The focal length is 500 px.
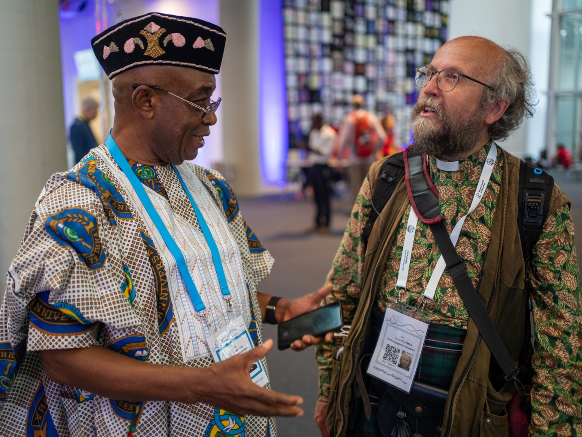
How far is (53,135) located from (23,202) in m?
0.48

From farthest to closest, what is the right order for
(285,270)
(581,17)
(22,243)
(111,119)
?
(581,17), (111,119), (285,270), (22,243)

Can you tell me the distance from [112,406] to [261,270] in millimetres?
599

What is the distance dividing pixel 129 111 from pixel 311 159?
22.9 feet

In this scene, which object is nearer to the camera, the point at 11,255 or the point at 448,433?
the point at 448,433

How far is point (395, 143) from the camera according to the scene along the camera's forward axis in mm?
11308

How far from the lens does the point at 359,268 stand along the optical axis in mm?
1721

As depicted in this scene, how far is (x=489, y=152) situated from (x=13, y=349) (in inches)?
57.2

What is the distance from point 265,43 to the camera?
12.0 m

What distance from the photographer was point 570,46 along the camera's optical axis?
17.8 metres

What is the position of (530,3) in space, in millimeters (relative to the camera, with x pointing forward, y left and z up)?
(16699, -7887, 7063)

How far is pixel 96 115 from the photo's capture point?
6.64m

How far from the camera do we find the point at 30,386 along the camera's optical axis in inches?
47.9

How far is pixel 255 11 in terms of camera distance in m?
11.3

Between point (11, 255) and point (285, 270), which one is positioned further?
point (285, 270)

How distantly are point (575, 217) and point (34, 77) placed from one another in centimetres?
864

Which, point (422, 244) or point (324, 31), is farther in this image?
point (324, 31)

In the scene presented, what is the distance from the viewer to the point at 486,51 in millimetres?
1568

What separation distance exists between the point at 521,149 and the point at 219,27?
61.0ft

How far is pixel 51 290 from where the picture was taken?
3.30 ft

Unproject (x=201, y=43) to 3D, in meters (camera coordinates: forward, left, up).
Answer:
(1.25, 0.22, 0.44)

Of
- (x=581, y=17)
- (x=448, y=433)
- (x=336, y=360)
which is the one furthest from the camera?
(x=581, y=17)

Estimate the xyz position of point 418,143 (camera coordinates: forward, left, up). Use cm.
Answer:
(162, -41, 24)
